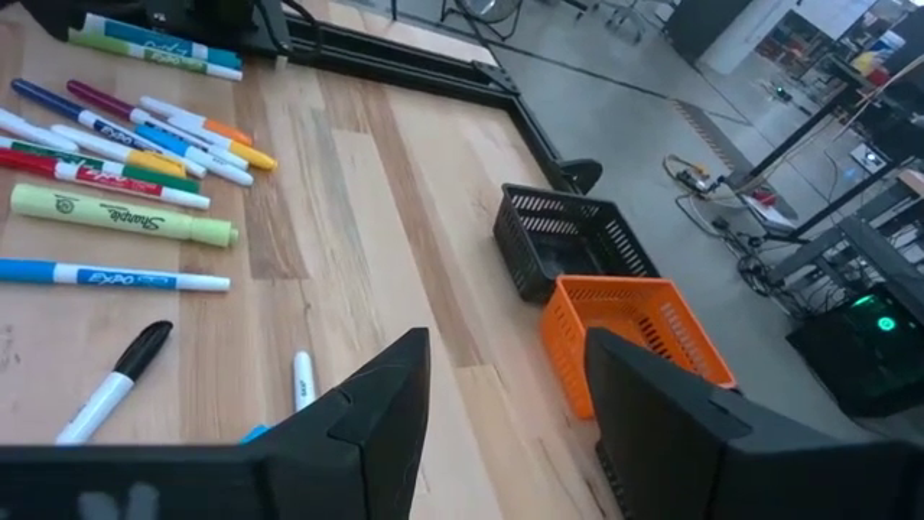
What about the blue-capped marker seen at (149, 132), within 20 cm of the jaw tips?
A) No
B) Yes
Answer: A
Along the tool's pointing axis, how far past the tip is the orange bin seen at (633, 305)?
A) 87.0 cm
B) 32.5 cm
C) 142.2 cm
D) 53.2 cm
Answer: B
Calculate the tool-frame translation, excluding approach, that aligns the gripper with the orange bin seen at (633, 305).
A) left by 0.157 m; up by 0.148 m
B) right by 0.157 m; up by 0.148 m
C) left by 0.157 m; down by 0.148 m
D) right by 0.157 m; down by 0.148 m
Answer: D
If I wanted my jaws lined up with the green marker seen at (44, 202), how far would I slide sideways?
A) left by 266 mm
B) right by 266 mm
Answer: A
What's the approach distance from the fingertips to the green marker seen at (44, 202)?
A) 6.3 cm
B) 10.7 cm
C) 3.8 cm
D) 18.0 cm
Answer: D
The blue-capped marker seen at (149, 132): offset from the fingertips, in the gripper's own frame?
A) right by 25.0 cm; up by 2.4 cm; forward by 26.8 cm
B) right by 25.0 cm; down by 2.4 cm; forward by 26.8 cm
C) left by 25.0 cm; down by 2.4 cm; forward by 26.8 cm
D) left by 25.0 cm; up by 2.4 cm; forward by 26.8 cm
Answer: D
